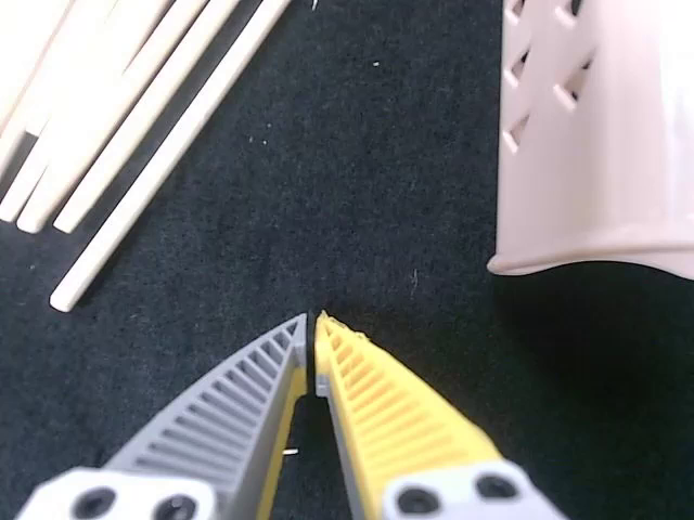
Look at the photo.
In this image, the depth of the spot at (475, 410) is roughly 137 mm.
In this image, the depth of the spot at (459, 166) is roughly 140 mm.
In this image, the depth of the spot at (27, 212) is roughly 132 mm.
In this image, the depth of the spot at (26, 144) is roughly 136 mm.
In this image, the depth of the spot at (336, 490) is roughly 135 mm.
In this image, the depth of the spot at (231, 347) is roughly 135 mm.
